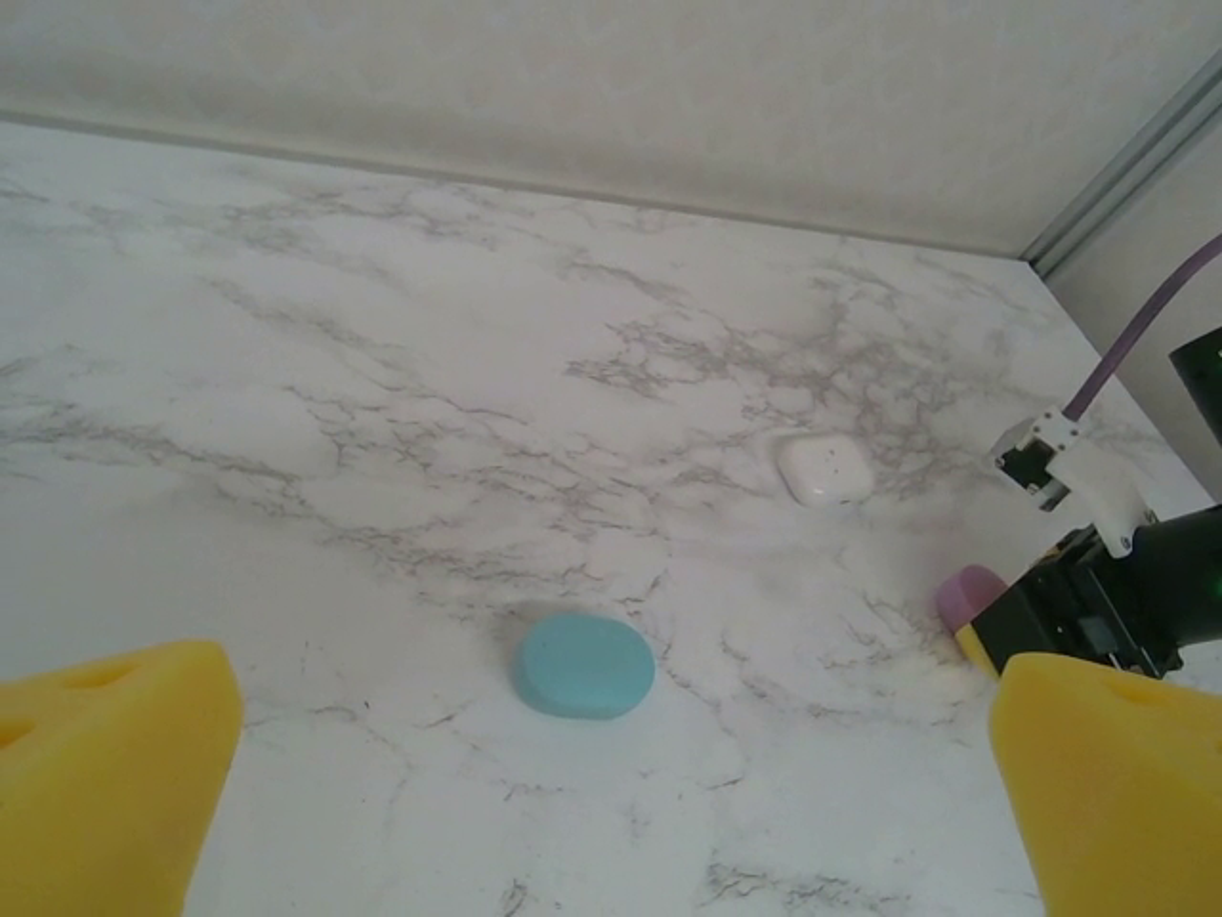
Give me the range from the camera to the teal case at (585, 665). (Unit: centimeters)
roughly 31.2 cm

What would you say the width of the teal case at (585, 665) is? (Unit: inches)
roughly 1.7 in

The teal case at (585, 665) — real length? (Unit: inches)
roughly 2.4 in

